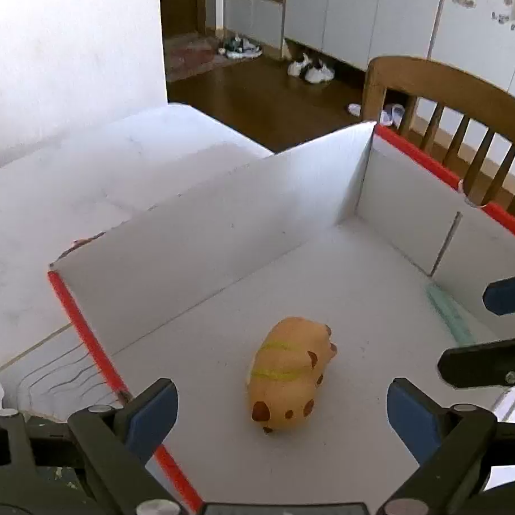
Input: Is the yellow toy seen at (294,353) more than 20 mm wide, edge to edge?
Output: Yes.
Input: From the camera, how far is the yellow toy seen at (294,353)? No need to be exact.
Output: 26 cm from the camera.
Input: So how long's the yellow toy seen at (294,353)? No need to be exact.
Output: It's about 8 cm long.
